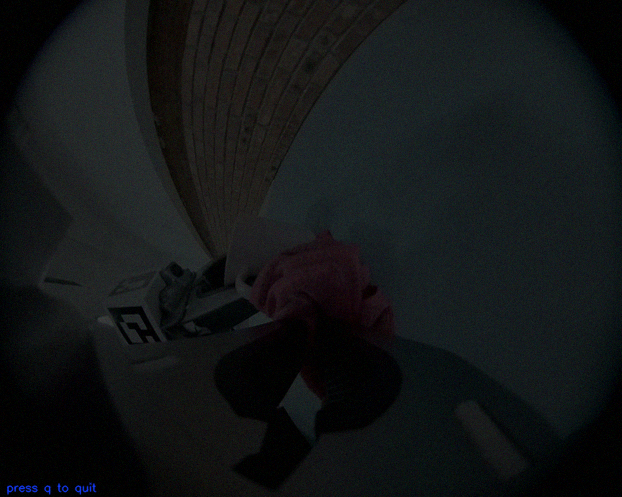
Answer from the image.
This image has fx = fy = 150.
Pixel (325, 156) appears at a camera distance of 209 mm.
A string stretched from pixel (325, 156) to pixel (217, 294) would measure 232 mm.
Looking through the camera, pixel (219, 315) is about 121 mm away.
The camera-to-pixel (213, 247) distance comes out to 2391 mm.
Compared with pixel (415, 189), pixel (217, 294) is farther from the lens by 43 mm.
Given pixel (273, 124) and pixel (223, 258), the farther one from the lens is pixel (273, 124).
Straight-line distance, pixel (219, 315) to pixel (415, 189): 189 mm.
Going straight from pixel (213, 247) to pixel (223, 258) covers 2792 mm.
